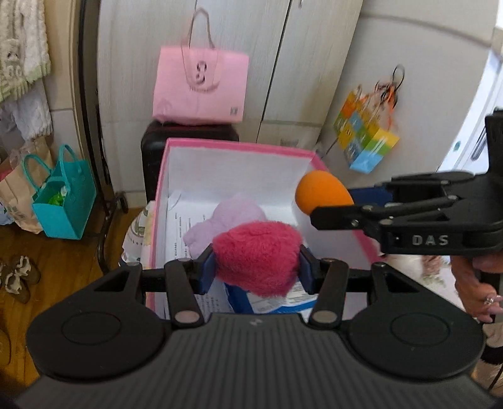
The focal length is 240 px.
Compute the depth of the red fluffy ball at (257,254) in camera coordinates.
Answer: 12.3 cm
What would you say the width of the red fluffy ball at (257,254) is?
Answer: 4.6 cm
